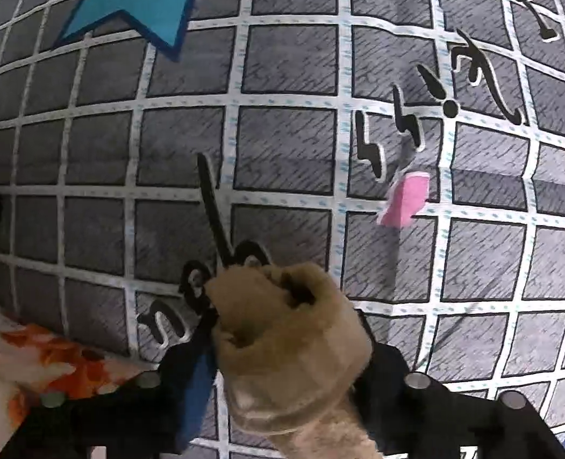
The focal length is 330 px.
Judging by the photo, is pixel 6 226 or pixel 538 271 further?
pixel 6 226

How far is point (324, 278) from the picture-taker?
95 mm

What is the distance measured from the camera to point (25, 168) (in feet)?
0.443

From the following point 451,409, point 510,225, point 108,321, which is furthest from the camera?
point 108,321

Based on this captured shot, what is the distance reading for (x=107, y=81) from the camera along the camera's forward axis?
128 millimetres

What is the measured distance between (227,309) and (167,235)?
0.046m

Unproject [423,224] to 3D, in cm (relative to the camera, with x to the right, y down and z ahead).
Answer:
(5.3, -0.2, 11.7)

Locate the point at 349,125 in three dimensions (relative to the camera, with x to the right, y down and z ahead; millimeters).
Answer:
(25, -39, 118)

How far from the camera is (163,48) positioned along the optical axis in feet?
0.409

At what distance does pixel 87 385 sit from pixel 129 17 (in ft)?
0.546

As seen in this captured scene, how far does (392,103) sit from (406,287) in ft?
0.232

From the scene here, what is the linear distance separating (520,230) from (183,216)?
0.456ft

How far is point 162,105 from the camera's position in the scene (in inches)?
4.94

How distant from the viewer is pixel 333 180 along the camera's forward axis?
120 millimetres

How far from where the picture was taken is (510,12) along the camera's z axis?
0.106 m

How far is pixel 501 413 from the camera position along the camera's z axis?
0.060 m

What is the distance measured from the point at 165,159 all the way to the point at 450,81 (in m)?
0.120

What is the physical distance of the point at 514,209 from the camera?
11.2 centimetres

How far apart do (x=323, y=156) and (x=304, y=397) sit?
8.3cm

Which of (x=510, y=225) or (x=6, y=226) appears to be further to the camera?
(x=6, y=226)

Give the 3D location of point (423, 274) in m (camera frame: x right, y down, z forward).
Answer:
(0.054, 0.017, 0.119)

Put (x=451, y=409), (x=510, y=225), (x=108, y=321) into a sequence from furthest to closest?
(x=108, y=321)
(x=510, y=225)
(x=451, y=409)
